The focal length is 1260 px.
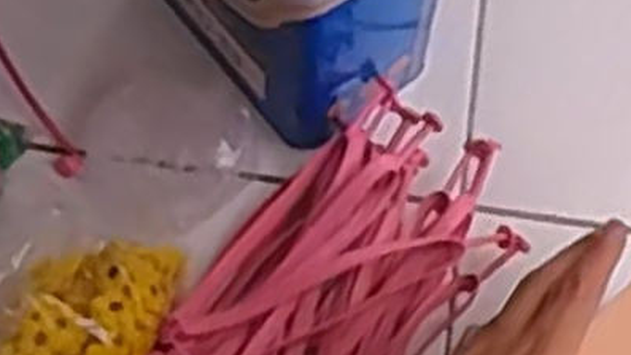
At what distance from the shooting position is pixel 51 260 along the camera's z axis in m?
0.668

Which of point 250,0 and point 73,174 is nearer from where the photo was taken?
point 250,0

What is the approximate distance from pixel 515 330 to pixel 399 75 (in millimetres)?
328

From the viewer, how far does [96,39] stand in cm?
74.6

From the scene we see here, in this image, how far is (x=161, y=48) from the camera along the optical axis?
74.3 cm

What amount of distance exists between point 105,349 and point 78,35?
20.8cm

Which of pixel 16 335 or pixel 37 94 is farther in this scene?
pixel 37 94

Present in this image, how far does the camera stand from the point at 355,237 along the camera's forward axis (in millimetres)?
672

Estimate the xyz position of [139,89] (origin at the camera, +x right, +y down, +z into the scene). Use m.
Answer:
(-0.103, -0.051, 0.734)

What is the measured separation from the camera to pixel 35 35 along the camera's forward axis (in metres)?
0.744

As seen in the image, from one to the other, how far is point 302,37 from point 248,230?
0.118 m

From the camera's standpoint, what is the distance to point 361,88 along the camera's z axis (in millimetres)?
712

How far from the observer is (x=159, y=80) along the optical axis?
737mm

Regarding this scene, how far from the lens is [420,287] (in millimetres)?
686

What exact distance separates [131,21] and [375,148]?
17.3 cm

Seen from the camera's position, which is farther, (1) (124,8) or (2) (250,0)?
(1) (124,8)

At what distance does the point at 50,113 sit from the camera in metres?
0.733

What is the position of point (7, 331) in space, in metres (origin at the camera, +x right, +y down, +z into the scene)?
(-0.155, 0.078, 0.625)

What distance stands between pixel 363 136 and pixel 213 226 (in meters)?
0.101

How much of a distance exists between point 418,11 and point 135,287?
0.219 metres

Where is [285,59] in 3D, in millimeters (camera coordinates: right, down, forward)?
(-16, -62, 662)
